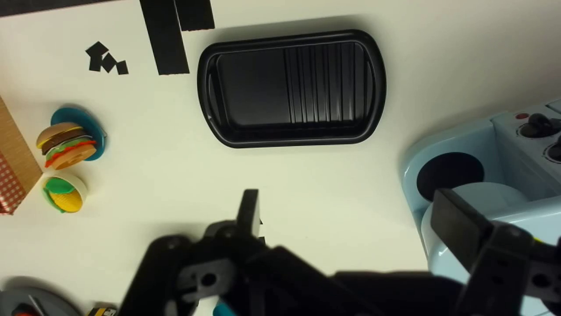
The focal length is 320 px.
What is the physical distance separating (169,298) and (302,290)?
35mm

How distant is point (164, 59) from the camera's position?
479 mm

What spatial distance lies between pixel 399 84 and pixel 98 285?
2.591ft

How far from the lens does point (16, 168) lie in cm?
57.6

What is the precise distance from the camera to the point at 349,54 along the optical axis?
0.429 m

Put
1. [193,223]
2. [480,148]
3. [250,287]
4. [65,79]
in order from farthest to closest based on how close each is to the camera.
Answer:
[193,223] > [65,79] > [480,148] > [250,287]

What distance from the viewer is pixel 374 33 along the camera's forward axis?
1.370 ft

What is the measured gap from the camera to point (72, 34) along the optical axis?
48.4cm

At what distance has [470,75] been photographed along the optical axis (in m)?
0.422

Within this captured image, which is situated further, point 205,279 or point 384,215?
point 384,215

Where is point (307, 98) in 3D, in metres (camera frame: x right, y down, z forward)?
(0.037, -0.088, 0.468)

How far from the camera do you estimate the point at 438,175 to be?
0.446 m

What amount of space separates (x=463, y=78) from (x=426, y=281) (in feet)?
1.349

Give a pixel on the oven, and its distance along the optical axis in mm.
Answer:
(460, 136), 421 mm

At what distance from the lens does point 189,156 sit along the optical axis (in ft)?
1.809

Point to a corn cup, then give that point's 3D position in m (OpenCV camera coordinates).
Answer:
[66,193], at (-0.385, 0.062, 0.575)

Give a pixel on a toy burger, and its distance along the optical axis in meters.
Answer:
(68, 147), 0.517 meters

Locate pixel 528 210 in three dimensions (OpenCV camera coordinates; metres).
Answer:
(0.210, 0.044, 0.274)

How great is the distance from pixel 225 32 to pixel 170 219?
1.218 feet

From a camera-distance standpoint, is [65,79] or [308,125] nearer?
[308,125]
